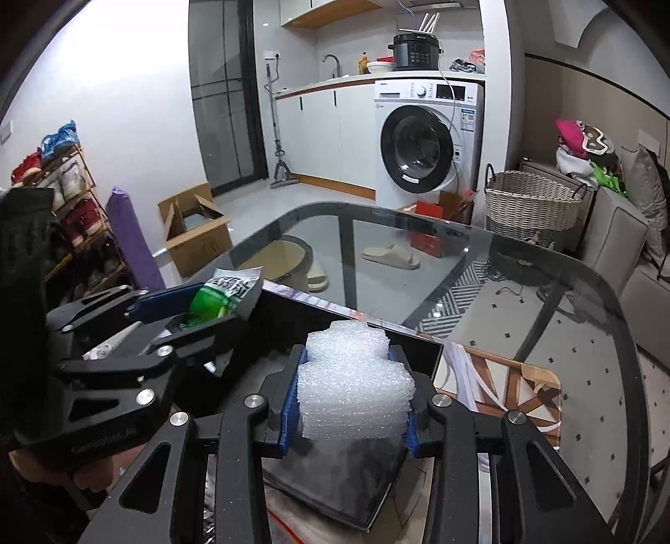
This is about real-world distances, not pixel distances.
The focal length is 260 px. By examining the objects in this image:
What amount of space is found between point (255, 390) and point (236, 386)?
0.82 inches

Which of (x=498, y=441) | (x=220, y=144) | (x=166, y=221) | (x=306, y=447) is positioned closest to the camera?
(x=498, y=441)

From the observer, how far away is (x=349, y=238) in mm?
471

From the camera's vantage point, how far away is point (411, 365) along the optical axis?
17.0 cm

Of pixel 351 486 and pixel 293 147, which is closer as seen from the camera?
pixel 351 486

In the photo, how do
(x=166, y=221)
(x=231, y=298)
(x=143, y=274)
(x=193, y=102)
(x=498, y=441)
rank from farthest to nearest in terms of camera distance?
(x=193, y=102) > (x=166, y=221) > (x=143, y=274) > (x=231, y=298) > (x=498, y=441)

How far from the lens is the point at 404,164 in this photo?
127.2 centimetres

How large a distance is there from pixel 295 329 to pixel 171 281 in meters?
1.262

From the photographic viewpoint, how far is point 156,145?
917 millimetres

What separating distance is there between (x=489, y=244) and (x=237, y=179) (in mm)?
2203

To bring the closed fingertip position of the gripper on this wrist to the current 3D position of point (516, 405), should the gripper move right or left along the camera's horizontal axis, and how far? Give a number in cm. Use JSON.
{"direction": "right", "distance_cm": 14.9}

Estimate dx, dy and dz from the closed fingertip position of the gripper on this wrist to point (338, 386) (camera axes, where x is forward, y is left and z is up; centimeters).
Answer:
(-4.4, 0.4, 0.3)

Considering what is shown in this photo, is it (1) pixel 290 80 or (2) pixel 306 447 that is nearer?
(2) pixel 306 447

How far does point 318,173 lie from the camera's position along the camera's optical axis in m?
1.956

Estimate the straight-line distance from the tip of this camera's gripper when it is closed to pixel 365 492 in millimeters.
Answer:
109

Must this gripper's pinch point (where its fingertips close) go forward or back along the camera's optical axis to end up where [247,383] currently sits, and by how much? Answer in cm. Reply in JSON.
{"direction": "forward", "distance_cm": 8.3}

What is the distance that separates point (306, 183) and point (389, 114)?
117.7 centimetres

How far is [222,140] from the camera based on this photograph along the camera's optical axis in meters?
1.712

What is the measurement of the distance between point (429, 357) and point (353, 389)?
0.088 metres

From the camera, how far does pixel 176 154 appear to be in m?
1.032

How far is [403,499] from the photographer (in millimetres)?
132

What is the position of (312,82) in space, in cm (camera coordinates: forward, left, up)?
(188.2, 34.4, 202.8)

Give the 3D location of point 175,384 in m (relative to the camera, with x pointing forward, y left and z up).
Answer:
(0.086, 0.073, -0.040)

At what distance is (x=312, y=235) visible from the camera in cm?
48.7

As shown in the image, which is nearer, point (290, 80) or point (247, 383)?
point (247, 383)

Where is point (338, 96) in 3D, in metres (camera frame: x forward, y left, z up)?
(1.384, 0.060, 1.321)

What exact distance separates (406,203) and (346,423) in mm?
1425
